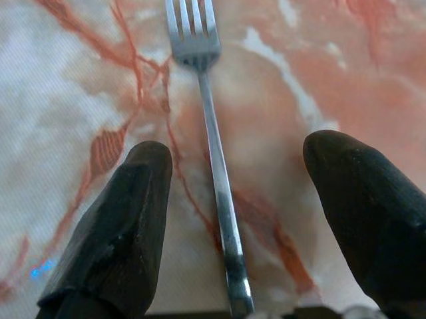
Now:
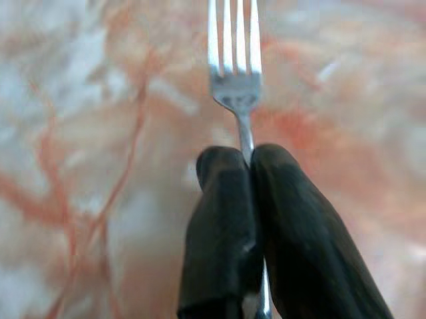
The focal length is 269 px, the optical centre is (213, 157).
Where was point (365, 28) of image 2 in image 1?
out of view
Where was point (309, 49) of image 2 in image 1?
out of view
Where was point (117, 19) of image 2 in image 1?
out of view
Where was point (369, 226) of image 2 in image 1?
out of view
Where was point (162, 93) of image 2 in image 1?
out of view
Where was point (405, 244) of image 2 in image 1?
out of view
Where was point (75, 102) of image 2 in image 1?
out of view
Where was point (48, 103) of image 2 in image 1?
out of view
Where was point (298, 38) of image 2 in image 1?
out of view
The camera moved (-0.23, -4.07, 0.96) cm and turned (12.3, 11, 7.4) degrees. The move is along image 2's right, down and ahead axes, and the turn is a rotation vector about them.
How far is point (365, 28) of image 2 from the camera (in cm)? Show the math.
Same point in image 1: out of view, so can't triangulate
Depth ≈ 23.6 cm
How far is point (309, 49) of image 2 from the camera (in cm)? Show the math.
Same point in image 1: out of view, so can't triangulate
Depth ≈ 21.2 cm
